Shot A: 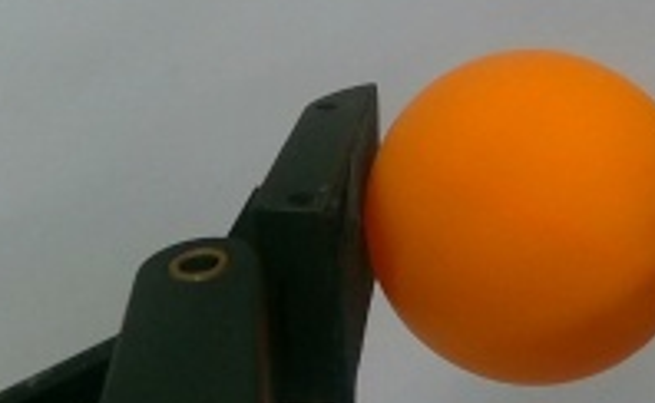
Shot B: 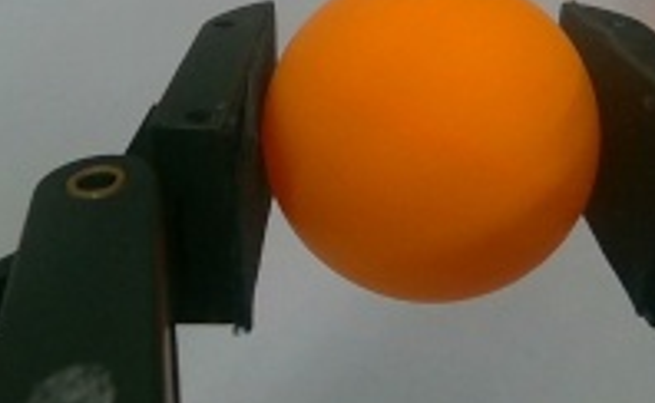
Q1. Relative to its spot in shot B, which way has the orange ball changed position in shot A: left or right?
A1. Right

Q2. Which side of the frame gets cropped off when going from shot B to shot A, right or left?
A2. Right

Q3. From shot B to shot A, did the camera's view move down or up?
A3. Up

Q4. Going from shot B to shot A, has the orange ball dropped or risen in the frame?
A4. Dropped

